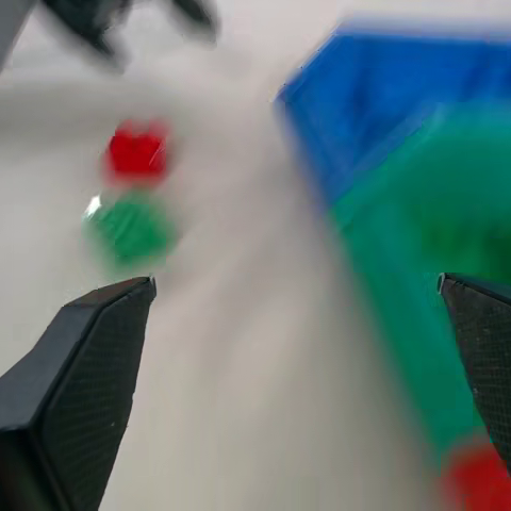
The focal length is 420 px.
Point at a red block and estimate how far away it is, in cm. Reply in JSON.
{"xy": [137, 148], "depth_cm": 24.2}
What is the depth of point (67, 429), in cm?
5.9
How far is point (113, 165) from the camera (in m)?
0.246
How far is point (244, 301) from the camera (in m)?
0.210
